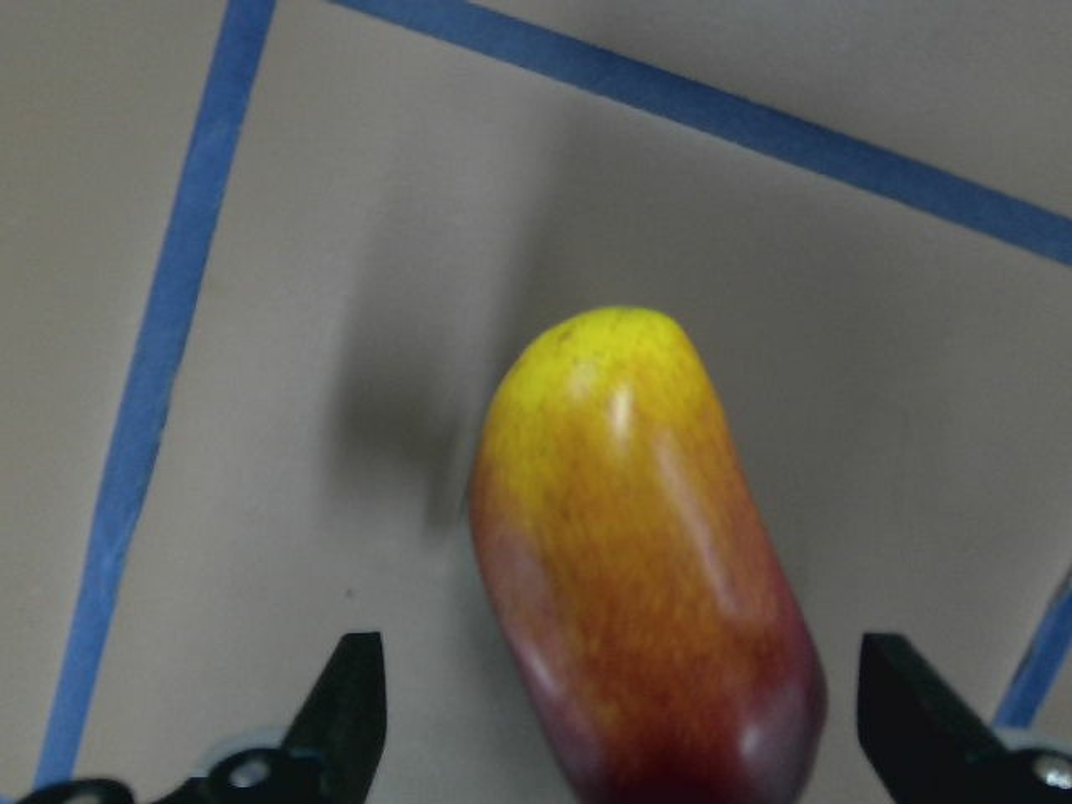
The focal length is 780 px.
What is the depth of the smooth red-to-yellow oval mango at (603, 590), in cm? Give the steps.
True size ≈ 5.8 cm
Edge pixels: (503, 629), (764, 528)
Size in pixels = √((764 - 503)² + (629 - 528)²) = 280 px
Distance from the camera = focal length · true size / size in pixels = 780 · 5.8 / 280 = 16.2 cm
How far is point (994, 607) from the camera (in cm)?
21.1
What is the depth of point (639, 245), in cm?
19.2
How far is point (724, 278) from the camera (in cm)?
19.3
